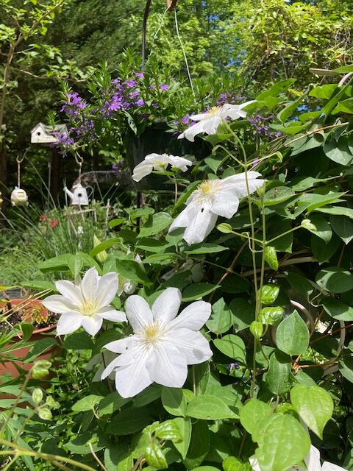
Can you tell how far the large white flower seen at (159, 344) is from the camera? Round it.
84cm
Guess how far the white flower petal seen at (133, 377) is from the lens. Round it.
81cm
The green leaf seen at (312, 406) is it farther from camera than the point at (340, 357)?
no
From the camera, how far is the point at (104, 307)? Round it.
91cm
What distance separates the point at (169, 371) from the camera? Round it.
80cm
